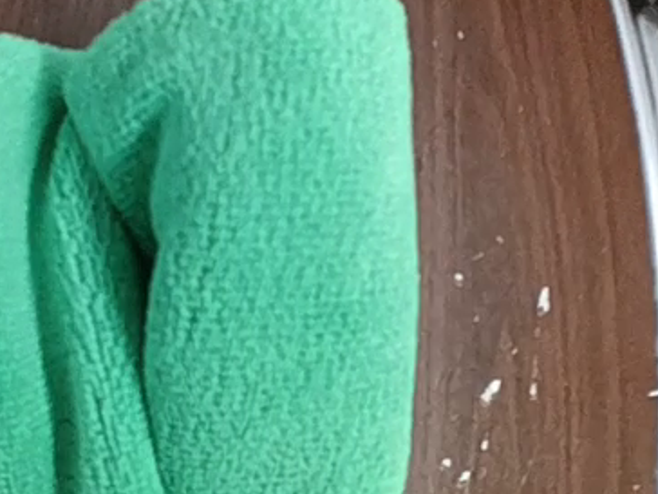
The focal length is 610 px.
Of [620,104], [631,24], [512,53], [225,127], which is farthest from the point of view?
[631,24]

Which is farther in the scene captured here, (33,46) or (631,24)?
(631,24)

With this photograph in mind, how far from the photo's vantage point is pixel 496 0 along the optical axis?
0.18m

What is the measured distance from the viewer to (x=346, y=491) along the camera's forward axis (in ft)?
0.24

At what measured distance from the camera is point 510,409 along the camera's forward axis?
0.15 meters

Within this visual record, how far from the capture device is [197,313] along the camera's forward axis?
72 mm

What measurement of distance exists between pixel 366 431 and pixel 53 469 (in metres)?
0.05

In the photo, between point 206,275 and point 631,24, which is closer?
point 206,275

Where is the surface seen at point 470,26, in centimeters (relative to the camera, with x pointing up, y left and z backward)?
(6.4, -4.2, -16.8)

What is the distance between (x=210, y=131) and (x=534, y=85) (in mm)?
137

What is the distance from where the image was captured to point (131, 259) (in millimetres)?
83

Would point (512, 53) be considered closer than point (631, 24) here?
Yes

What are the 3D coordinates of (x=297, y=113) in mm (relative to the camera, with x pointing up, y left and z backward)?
(16, 4, -72)

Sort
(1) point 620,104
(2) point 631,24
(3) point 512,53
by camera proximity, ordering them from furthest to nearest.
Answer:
(2) point 631,24 > (1) point 620,104 > (3) point 512,53

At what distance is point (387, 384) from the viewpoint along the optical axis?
0.08m

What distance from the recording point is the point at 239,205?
7.2cm

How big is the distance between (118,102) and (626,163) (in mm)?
183

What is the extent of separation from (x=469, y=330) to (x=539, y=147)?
6.4 centimetres

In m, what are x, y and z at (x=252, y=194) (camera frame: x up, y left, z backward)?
(0.006, 0.009, -0.072)

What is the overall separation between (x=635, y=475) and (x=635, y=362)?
37mm

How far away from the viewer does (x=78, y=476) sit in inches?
2.99

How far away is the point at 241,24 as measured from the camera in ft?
0.23
